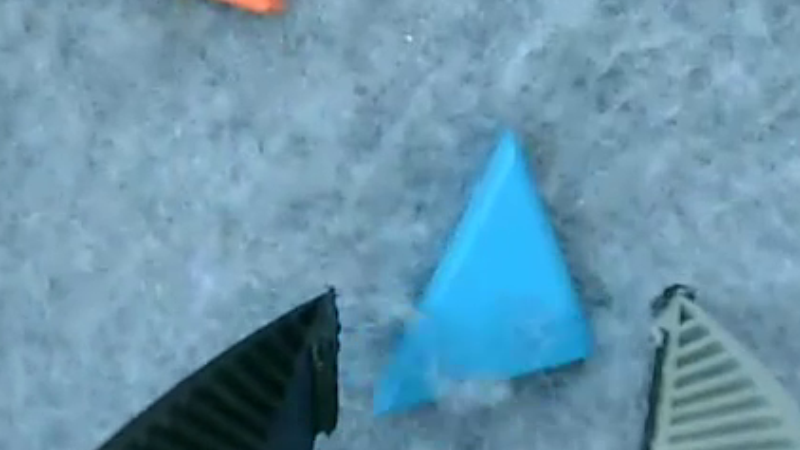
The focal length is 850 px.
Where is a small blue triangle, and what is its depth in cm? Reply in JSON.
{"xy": [499, 310], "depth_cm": 12.0}
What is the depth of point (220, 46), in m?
0.122
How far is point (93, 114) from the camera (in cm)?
12.9
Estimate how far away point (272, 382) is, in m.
0.104
